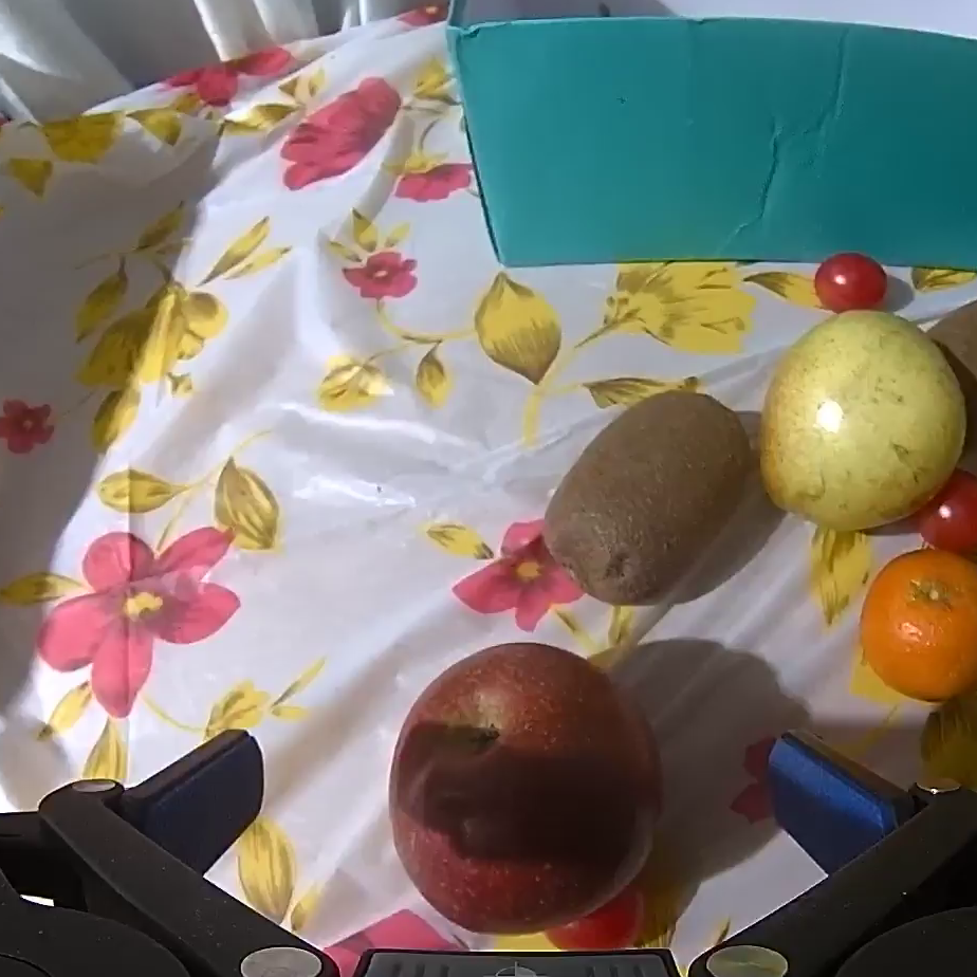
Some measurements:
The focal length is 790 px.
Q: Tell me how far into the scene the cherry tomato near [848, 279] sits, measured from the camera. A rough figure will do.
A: 0.26 metres
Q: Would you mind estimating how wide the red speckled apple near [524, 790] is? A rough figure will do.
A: 0.06 metres
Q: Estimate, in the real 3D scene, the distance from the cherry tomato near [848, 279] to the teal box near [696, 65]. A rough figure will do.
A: 0.10 metres
